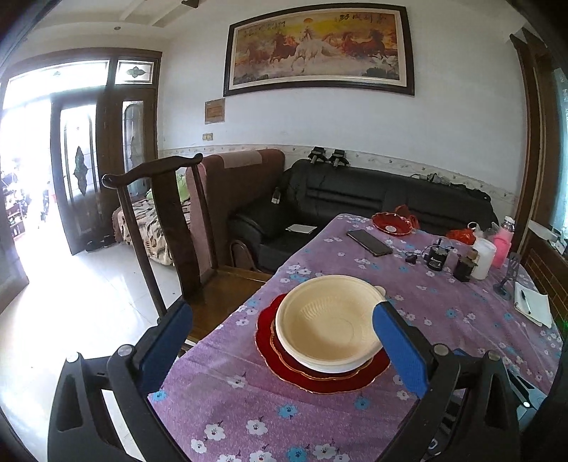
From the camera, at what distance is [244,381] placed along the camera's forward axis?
244 mm

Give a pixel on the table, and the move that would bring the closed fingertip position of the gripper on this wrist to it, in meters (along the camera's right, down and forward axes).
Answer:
(248,409), offset (-0.042, 0.173, 0.075)

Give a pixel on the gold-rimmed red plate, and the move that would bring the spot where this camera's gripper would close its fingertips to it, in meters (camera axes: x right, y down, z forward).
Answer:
[319, 381], offset (0.045, 0.141, 0.096)

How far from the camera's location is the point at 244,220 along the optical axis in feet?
4.733

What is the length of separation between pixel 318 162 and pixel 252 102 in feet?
3.255

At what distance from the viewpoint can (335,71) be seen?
1444 millimetres

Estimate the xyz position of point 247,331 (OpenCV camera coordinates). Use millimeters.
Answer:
(-57, 147, 327)

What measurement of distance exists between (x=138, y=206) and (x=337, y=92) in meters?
2.328

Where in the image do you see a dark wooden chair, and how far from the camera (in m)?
(167, 227), 0.673 m

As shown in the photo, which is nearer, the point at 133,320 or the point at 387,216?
the point at 387,216

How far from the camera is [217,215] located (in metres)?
1.393

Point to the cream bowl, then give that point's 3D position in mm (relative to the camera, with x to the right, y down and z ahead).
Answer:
(328,321), at (67, 120, 299)

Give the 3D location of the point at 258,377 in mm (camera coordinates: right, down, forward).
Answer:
(-33, 186, 251)

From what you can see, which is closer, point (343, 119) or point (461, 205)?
point (461, 205)

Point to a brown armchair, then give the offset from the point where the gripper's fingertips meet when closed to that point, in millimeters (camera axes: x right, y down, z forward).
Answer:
(241, 178), offset (-293, -466, 1349)

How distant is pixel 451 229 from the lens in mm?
1273

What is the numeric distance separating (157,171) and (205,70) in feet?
7.655

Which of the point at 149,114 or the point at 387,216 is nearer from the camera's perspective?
the point at 387,216

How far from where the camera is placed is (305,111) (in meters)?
1.739

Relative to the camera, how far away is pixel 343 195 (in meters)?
1.622

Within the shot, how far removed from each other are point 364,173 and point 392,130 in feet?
1.534

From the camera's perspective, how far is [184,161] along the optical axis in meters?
0.714

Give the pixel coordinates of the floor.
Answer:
(89, 291)
